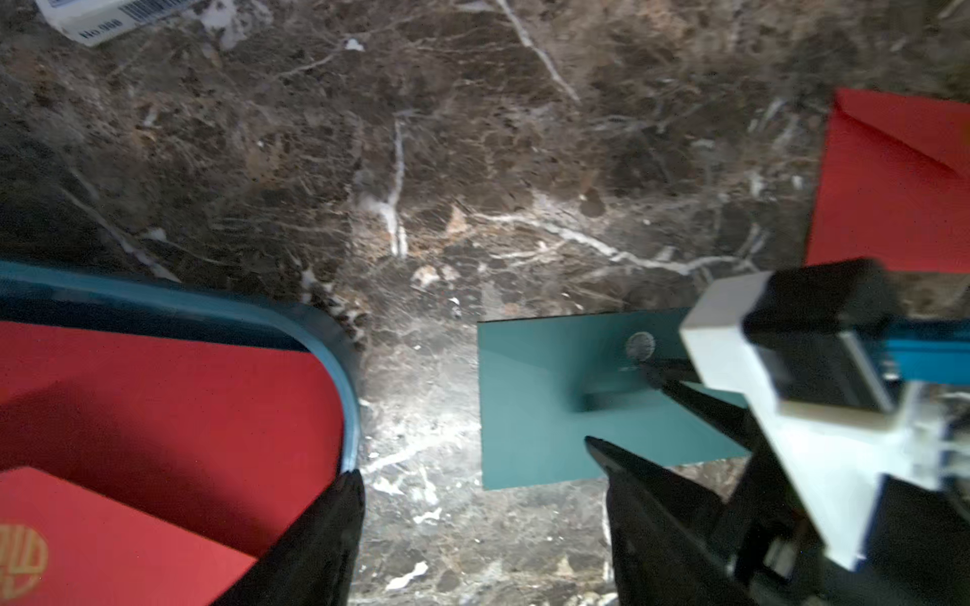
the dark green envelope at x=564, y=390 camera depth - 22.9 cm
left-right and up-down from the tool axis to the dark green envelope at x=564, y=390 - 5.9 cm right, 6.9 cm down
